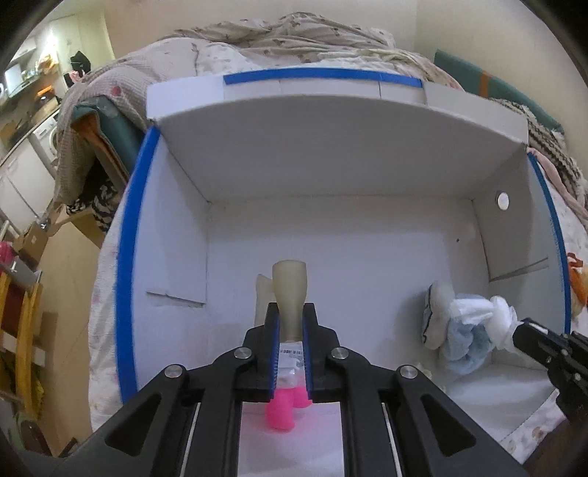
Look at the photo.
What's the depth of the white cardboard box @ [331, 154] in this frame?
(1) 94 mm
(2) 167 mm
=> 2
The point at [169, 211] is how far from the camera?
(1) 277 mm
(2) 531 mm
(3) 145 mm
=> 3
Of the two, the point at [102, 286] and the point at [256, 73], which one is farther back?
(1) the point at [102, 286]
(2) the point at [256, 73]
=> 2
Measure how far the white cardboard box @ [331, 154] and the point at [102, 286] are from each other.
(1) 177 mm
(2) 311 mm
(3) 100 mm
=> 2
